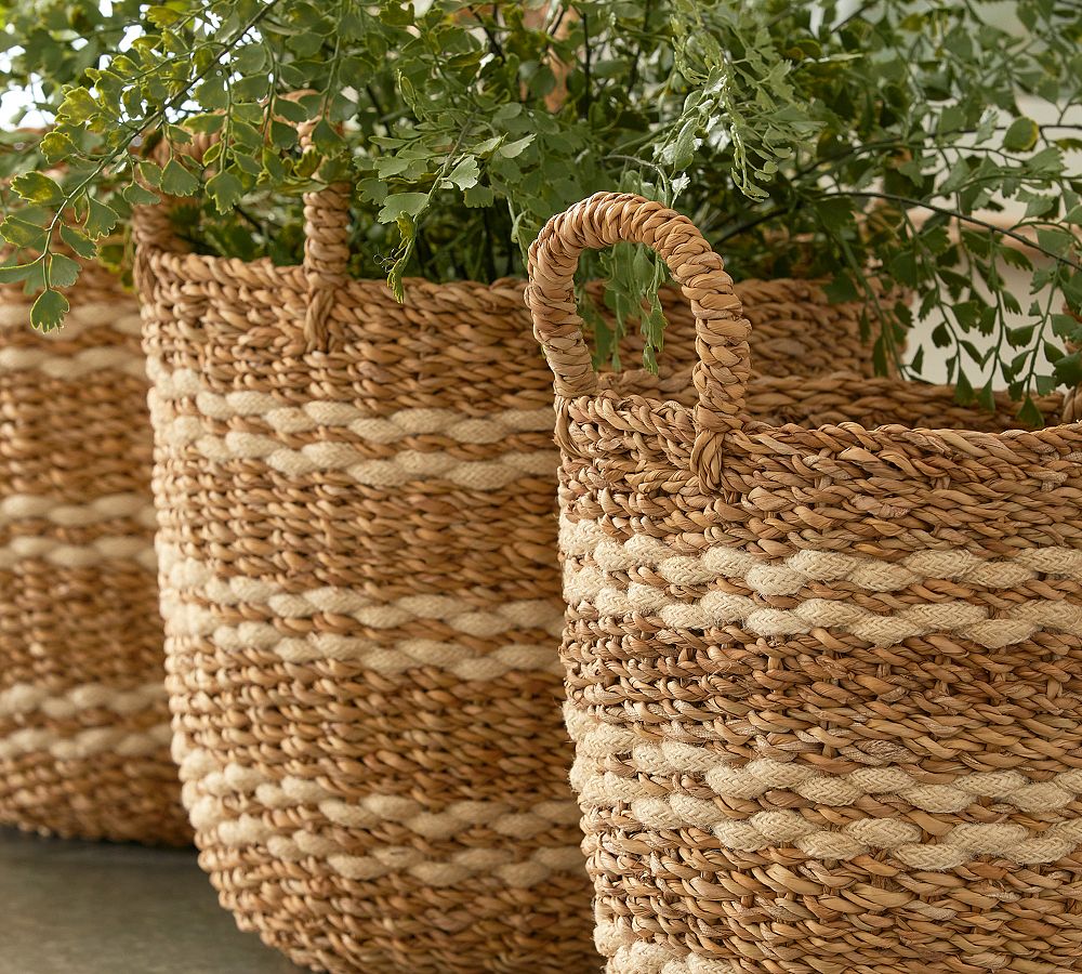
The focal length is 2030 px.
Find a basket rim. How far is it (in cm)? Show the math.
Position in the image: (426, 286)
Edges: (140, 248), (859, 302)
Apparent span = √((859 − 140)² + (302 − 248)²) = 721 px
Actual span ≈ 40.0 cm
Depth = focal length × actual span ÷ apparent span = 2030 × 40.0 ÷ 721 = 112.6 cm
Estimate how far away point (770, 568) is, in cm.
91.8
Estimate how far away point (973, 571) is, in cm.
90.0
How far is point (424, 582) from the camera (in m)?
1.096
